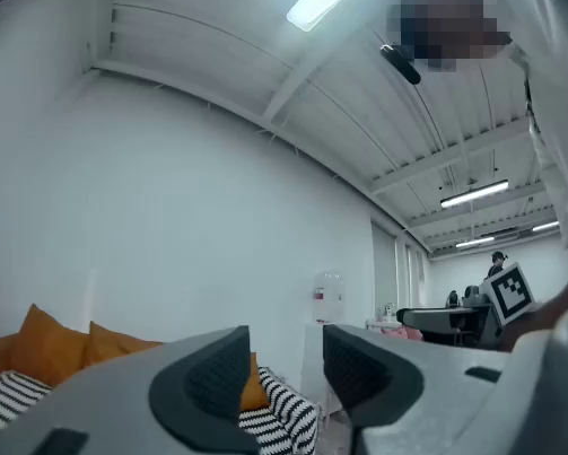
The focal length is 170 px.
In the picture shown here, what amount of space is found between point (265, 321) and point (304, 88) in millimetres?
2198

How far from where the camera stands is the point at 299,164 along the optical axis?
6.804 ft

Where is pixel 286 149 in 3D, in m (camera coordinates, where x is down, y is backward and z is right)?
(-0.954, -2.012, 0.026)

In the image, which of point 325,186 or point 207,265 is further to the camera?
point 325,186

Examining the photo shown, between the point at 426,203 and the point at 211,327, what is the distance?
13.942 ft

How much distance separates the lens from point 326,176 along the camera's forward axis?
2.349 m

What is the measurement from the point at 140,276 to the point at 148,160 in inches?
33.87

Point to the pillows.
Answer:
(53, 342)

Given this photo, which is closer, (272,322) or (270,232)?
(272,322)

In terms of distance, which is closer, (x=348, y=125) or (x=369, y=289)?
(x=348, y=125)

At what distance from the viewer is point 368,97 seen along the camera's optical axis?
1.470 meters

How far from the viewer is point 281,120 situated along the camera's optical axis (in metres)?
1.759

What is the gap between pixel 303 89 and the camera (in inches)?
58.74

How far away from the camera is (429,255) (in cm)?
524.6

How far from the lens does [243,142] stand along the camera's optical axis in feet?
5.470

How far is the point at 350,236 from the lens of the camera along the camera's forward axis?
2.269m

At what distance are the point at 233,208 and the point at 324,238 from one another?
1.077 m

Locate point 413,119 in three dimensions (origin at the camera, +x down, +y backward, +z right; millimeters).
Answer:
(-1307, -1552, 1495)
